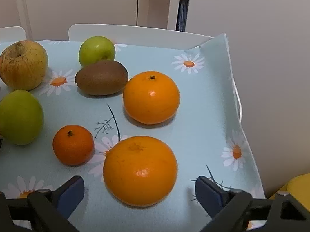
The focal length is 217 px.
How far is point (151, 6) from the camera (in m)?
1.09
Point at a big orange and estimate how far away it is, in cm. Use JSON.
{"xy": [140, 170], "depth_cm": 15.3}
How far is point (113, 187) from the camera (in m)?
0.16
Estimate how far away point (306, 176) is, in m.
0.56
